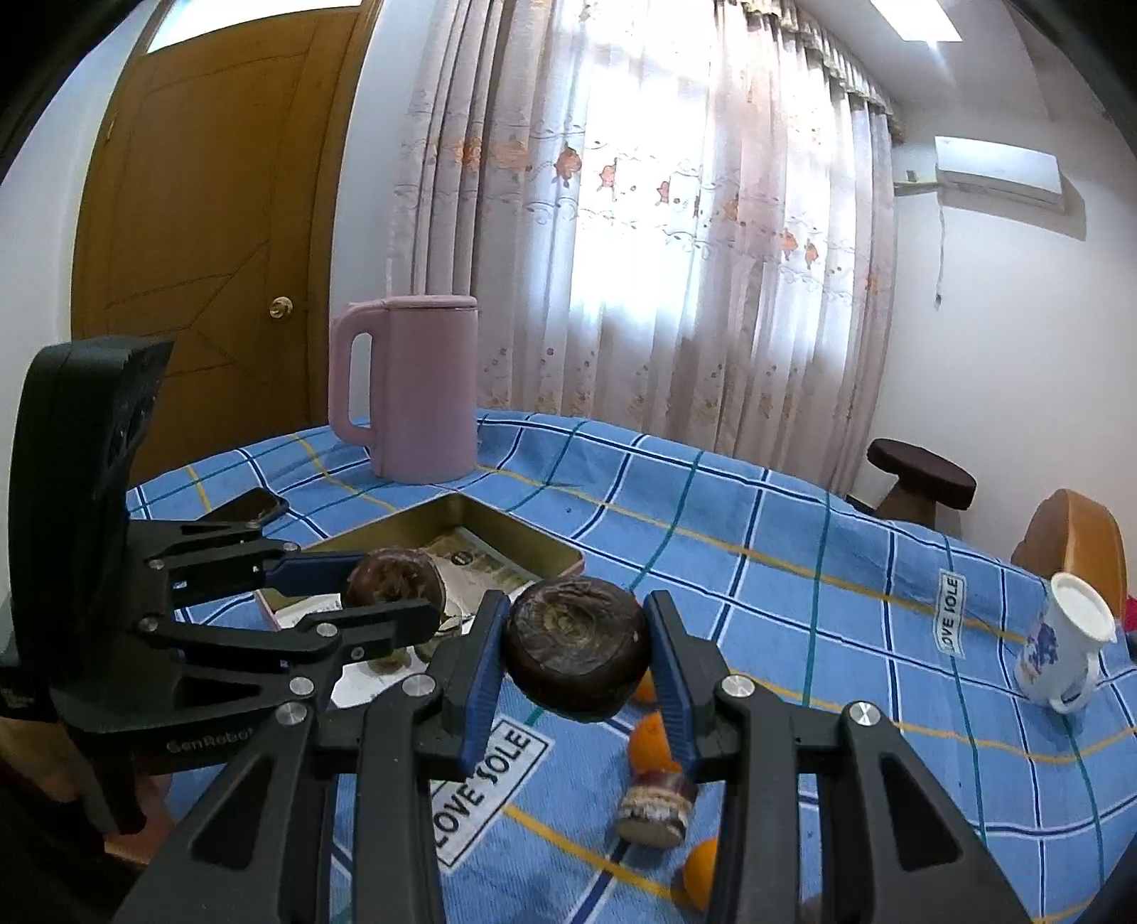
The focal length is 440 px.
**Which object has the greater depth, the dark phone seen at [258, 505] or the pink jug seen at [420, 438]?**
The pink jug

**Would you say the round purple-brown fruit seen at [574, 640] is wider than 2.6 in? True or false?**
False

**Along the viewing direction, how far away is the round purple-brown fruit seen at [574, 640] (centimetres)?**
10.3 cm

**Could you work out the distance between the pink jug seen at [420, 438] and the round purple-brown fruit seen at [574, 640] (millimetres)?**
420 mm

